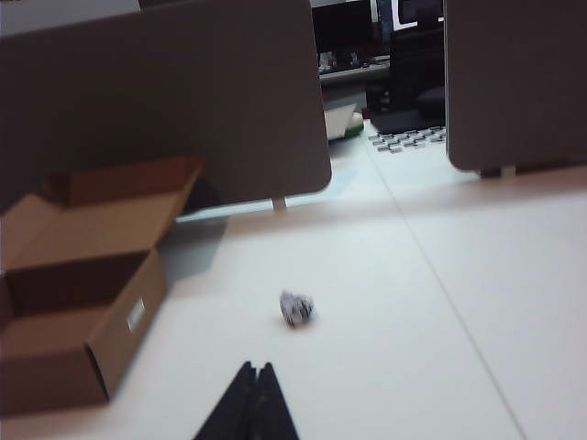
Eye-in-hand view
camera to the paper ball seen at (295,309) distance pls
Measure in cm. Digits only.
43
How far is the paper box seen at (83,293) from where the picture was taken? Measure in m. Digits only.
0.54
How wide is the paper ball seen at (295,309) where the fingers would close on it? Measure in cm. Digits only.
4
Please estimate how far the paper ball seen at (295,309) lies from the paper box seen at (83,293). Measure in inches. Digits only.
12
